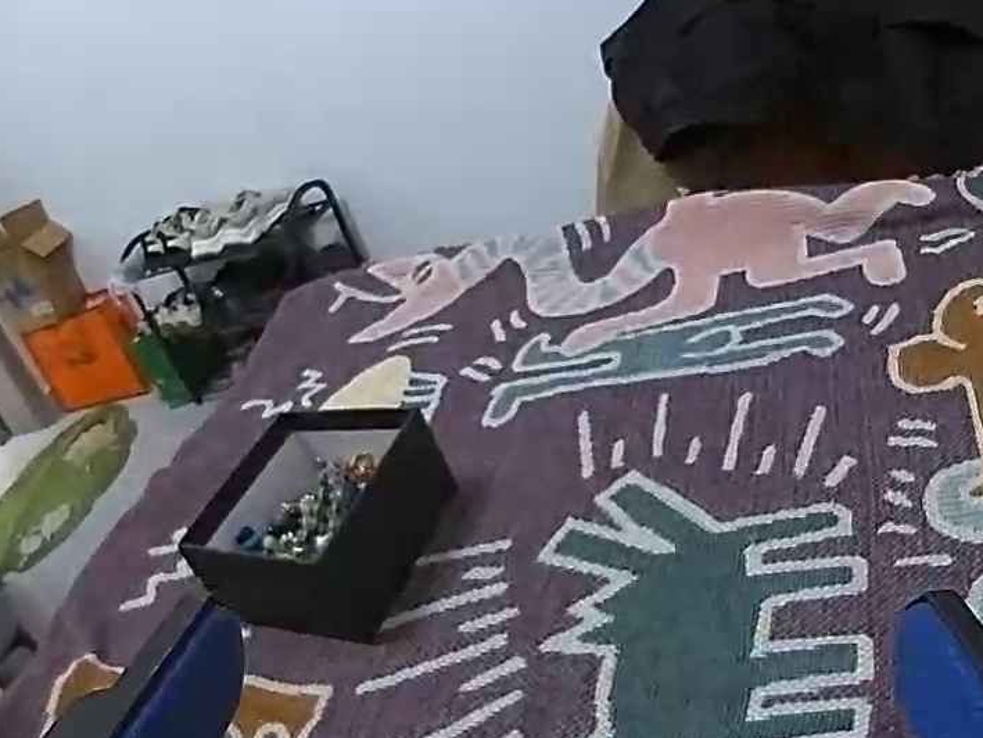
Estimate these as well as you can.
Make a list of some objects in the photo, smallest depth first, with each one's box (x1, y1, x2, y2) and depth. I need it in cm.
- black open box: [180, 409, 455, 644], 38.5 cm
- orange box: [24, 293, 148, 411], 245.6 cm

